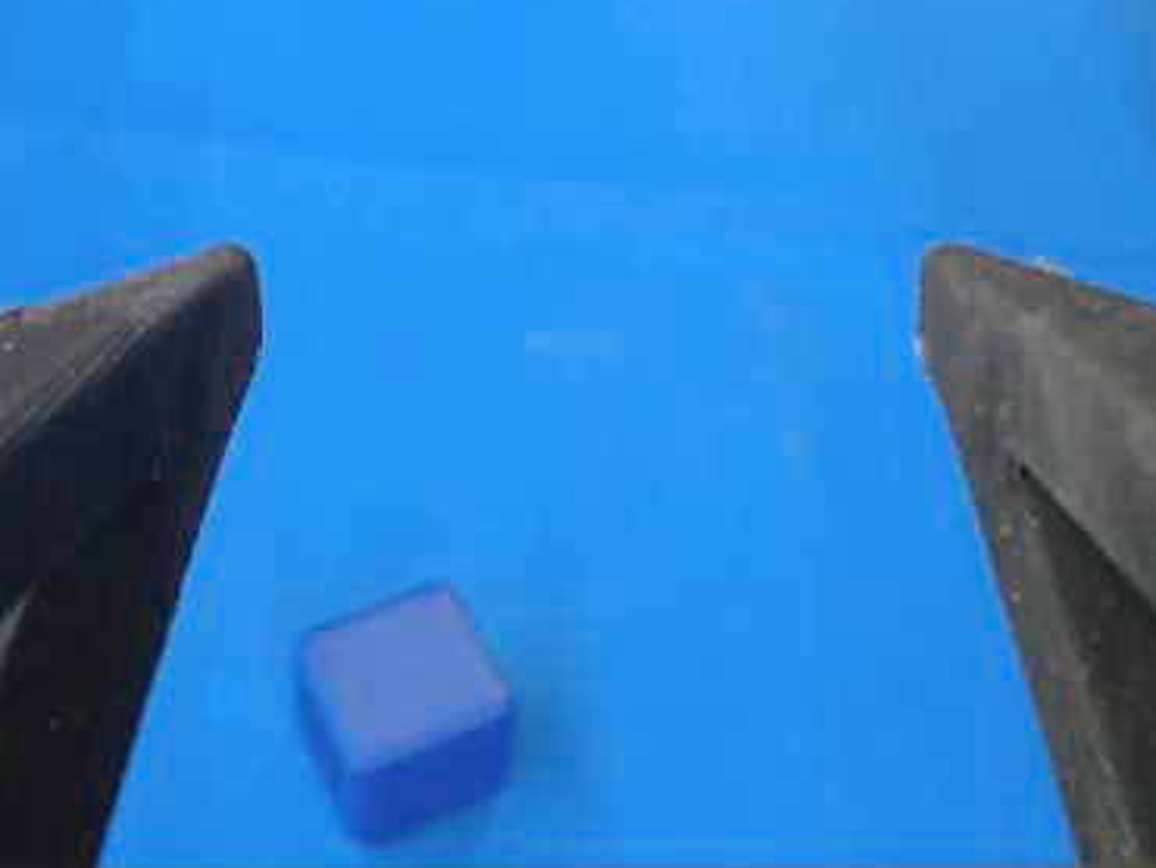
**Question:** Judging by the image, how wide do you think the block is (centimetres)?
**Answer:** 4.5 centimeters or so.

